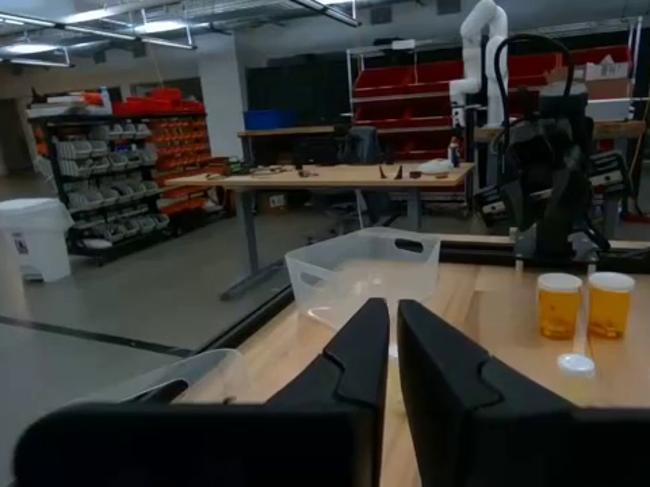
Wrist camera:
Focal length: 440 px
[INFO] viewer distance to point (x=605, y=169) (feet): 1.6
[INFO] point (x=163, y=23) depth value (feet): 18.4
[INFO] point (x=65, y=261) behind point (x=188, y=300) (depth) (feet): 2.3
